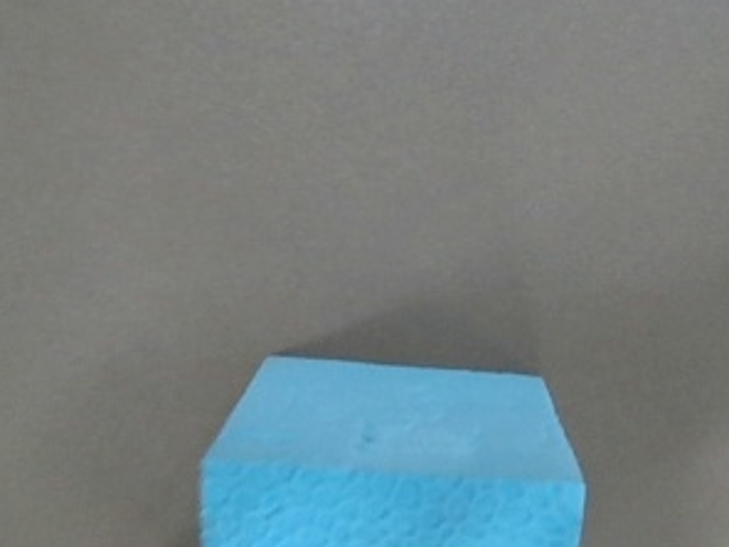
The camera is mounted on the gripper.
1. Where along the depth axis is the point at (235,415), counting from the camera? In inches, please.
6.7 inches
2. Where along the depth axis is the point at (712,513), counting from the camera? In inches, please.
8.1 inches
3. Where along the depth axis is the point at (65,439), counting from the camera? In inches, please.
8.4 inches
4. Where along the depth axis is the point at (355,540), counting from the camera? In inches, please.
5.9 inches
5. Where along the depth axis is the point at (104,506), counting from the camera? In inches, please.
8.5 inches
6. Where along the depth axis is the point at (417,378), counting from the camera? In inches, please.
7.7 inches
